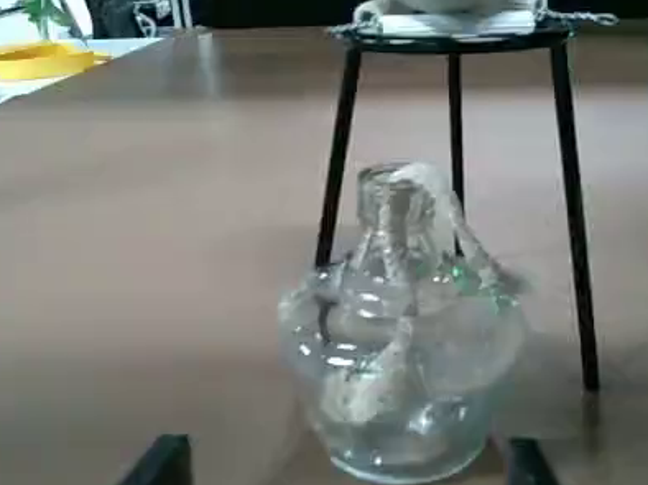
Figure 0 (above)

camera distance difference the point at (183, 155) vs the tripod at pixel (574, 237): 13.1 inches
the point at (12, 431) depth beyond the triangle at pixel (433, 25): 1.3 inches
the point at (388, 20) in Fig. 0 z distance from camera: 8.2 inches
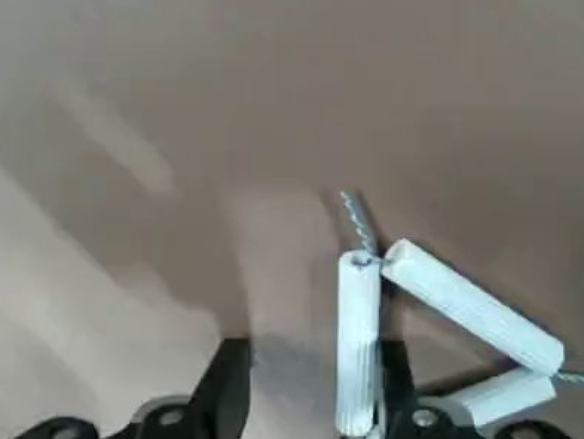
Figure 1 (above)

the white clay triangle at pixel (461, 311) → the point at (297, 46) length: 3.1 inches
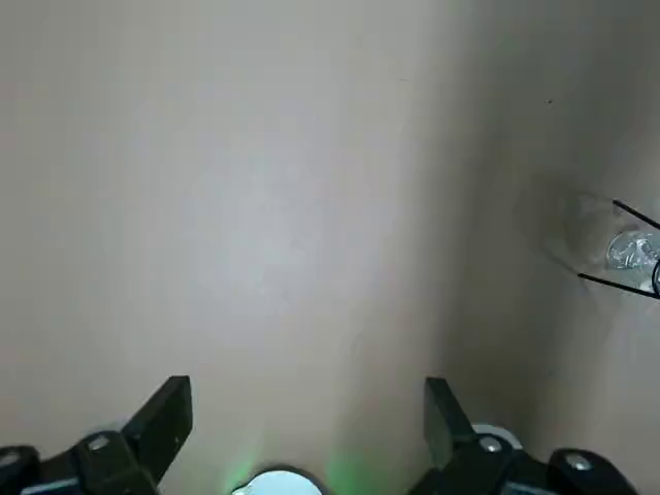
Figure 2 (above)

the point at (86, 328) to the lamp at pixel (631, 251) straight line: 32.8 inches
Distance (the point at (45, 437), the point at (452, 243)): 31.0 inches
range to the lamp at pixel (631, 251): 21.7 inches
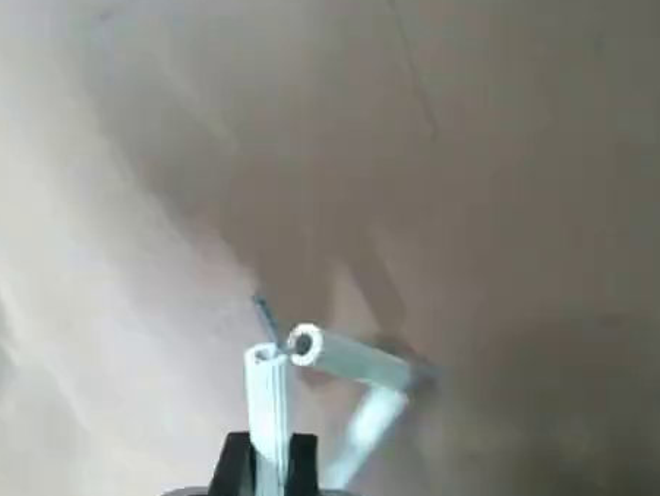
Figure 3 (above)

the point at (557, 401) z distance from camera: 8.1 inches
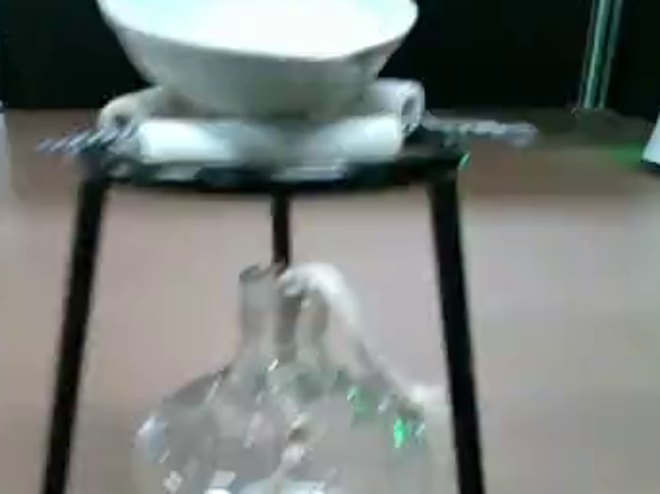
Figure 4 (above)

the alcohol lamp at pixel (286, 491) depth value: 6.6 inches
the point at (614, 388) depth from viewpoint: 13.4 inches
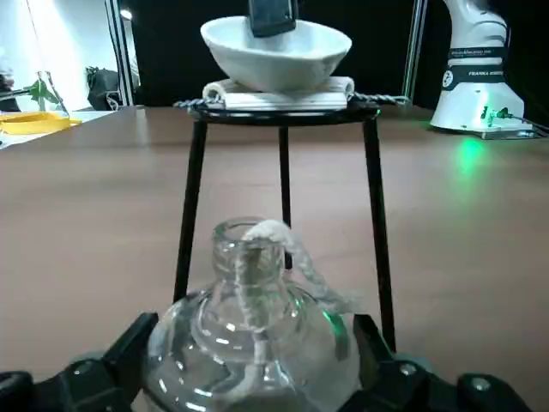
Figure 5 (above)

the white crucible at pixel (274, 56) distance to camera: 4.7 inches
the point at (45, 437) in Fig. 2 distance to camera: 28.4 inches
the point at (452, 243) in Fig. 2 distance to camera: 22.3 inches
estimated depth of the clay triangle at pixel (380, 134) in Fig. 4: 5.6 inches
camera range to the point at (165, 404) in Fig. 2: 4.7 inches
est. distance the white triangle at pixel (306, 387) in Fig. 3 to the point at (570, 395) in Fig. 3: 3.7 inches
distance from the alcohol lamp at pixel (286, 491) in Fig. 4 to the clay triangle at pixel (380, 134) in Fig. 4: 3.3 inches
